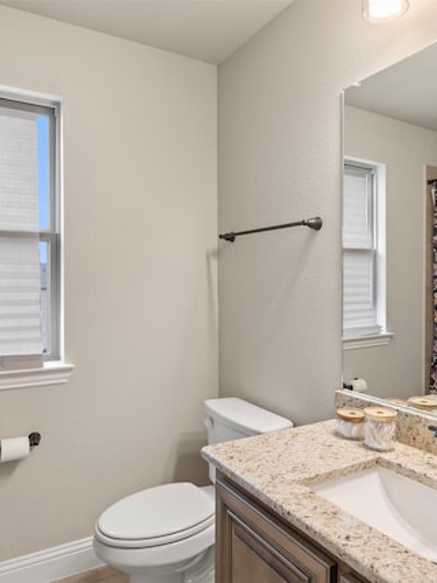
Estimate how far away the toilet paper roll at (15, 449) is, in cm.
183.1
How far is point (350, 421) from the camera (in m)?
1.381
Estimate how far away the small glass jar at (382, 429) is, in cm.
129.0
